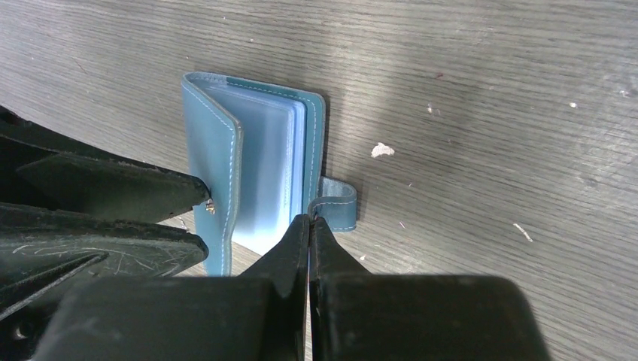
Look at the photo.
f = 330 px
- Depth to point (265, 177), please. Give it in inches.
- around 6.6 in
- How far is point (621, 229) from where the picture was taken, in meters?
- around 0.111 m
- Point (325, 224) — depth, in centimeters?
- around 12.9 cm
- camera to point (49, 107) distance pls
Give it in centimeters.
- around 27.7 cm
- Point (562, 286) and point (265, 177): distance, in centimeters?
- around 13.7 cm
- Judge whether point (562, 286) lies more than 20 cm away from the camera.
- no
